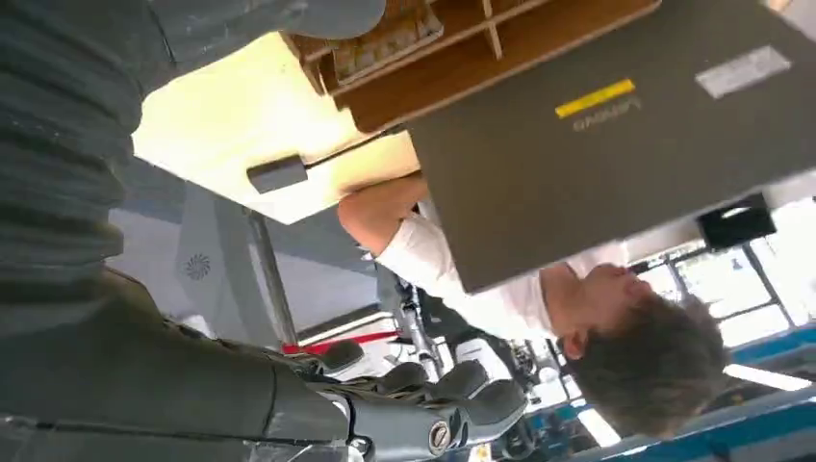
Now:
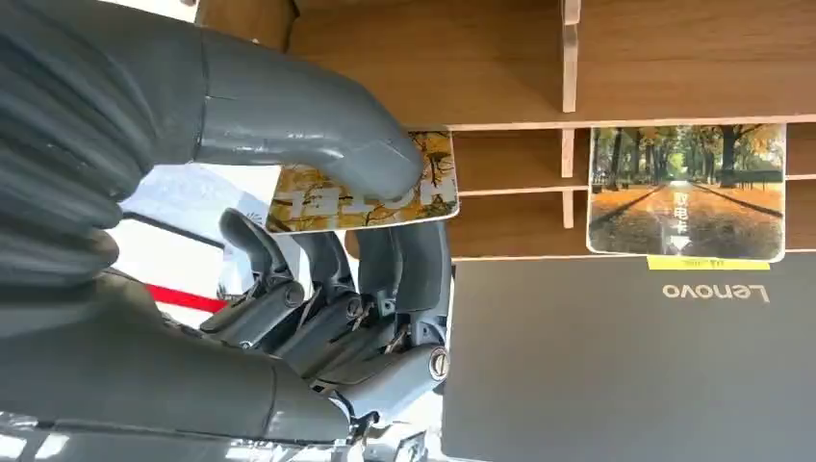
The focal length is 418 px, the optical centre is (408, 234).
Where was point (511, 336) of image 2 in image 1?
[483, 199]
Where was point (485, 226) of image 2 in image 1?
[447, 78]
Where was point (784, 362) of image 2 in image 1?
[661, 139]
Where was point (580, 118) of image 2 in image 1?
out of view
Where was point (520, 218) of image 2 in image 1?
[467, 66]
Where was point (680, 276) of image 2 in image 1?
[582, 114]
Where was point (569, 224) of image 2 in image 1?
[498, 53]
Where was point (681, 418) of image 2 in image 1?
[614, 198]
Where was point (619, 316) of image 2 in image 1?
[551, 155]
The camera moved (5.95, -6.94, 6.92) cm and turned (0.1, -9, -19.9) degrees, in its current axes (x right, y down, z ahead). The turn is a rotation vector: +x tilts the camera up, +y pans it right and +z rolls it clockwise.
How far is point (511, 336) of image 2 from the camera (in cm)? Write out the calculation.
Match in image 1: (483, 199)
Lens distortion: small
Without the rotation = (483, 199) rotated by (-0.1, 9, 19.9) degrees = (560, 239)
Parallax in y = 239 - 336 = -97 px
Pixels from centre = 239 - 234 = 5 px
Depth = (focal length × move down - pixels from centre × move ahead) / parallax = (418 × (-6.94) - 5 × 6.92) / (-97) = (-2900.92 - 34.6) / (-97) = -2935.52 / (-97) = 30.3 cm
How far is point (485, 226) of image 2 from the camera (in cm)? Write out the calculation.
Match in image 1: (447, 78)
Lens distortion: small
Without the rotation = (447, 78) rotated by (-0.1, 9, 19.9) degrees = (567, 108)
Parallax in y = 108 - 226 = -118 px
Pixels from centre = 108 - 234 = -126 px
Depth = (focal length × move down - pixels from centre × move ahead) / parallax = (418 × (-6.94) - (-126) × 6.92) / (-118) = (-2900.92 - (-871.92)) / (-118) = -2029 / (-118) = 17.2 cm
